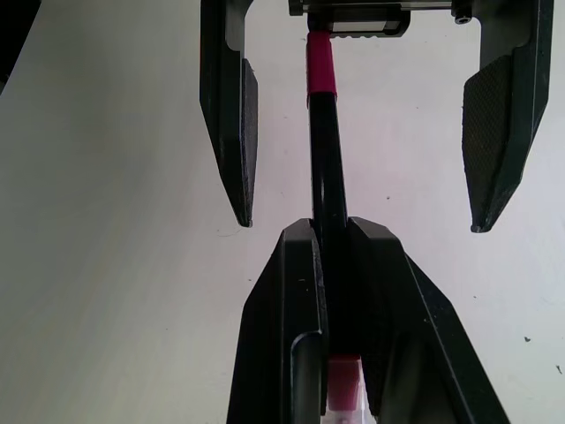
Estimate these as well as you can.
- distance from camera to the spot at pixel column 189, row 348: 14 cm
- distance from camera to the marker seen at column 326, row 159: 10 cm
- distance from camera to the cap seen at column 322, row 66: 11 cm
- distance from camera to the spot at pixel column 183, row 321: 15 cm
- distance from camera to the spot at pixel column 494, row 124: 9 cm
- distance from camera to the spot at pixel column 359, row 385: 8 cm
